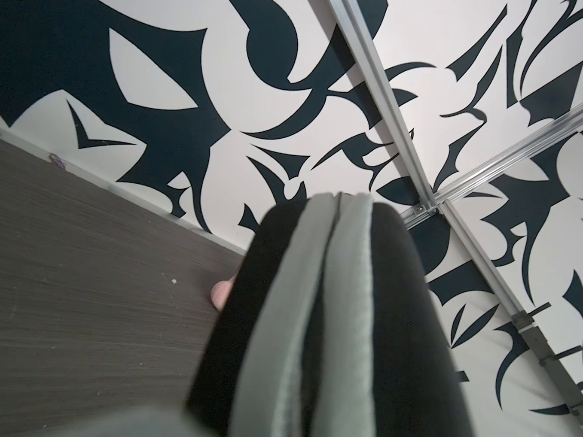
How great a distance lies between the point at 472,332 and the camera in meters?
0.59

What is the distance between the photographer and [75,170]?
0.45 metres

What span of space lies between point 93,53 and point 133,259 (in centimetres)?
24.0

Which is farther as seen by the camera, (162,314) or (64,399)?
(162,314)

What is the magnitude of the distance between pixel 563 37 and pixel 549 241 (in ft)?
1.27

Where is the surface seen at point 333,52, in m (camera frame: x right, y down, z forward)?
(0.064, -0.231, 0.424)

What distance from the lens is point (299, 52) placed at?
41.6 cm

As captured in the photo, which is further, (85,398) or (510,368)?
(510,368)

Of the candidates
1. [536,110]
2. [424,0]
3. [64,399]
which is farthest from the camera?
[536,110]

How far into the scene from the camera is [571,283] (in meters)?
0.52

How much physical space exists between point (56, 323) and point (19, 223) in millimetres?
108

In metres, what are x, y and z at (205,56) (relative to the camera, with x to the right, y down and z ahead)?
(-0.108, -0.198, 0.396)

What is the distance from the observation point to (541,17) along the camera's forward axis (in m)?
0.44

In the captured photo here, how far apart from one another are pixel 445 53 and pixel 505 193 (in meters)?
0.41

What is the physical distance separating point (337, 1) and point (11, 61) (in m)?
0.36

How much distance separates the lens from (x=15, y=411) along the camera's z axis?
0.27m

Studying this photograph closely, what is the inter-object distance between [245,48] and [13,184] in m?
0.30

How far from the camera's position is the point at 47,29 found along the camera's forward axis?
1.131 feet

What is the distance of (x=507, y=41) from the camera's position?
459 millimetres

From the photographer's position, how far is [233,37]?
38.5cm

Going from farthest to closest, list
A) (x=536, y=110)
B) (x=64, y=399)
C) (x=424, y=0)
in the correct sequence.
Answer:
1. (x=536, y=110)
2. (x=424, y=0)
3. (x=64, y=399)

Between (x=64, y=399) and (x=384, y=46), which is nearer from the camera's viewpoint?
(x=64, y=399)

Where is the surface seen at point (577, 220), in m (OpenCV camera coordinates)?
(0.633, 0.003, 0.554)
